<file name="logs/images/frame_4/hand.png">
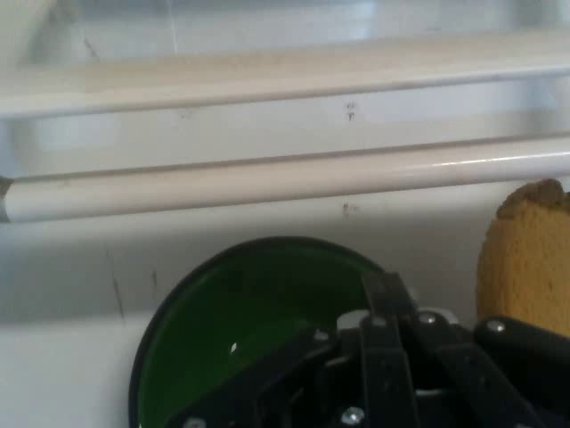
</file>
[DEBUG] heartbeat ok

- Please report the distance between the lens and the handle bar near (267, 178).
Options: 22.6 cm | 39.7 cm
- 22.6 cm
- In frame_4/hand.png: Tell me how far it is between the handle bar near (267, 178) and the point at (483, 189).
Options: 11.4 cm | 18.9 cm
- 18.9 cm
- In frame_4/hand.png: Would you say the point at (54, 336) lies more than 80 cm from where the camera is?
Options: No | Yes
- No
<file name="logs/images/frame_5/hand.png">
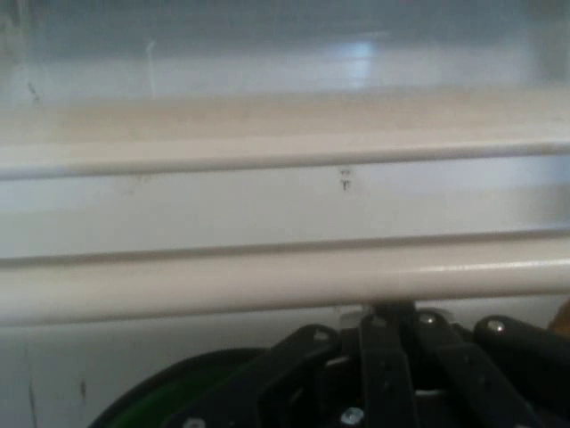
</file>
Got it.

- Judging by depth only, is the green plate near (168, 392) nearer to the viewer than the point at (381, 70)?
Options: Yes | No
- Yes
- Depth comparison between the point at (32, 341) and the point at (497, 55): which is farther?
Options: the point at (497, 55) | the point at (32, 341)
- the point at (497, 55)
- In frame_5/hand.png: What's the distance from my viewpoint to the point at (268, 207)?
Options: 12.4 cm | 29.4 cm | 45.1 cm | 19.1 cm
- 29.4 cm
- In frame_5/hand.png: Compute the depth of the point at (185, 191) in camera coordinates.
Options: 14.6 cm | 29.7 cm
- 29.7 cm
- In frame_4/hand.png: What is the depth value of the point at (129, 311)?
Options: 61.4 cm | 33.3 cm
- 33.3 cm
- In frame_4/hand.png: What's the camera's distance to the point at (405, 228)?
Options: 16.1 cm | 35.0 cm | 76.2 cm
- 35.0 cm
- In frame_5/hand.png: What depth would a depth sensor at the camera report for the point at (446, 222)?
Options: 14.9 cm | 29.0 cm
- 29.0 cm
